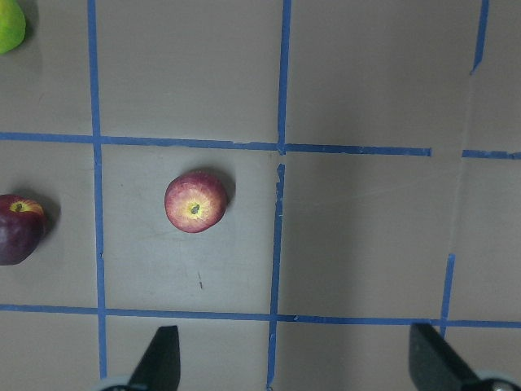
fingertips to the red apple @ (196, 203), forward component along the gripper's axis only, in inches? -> Approximately 11.1 in.
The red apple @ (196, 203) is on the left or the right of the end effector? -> Left.
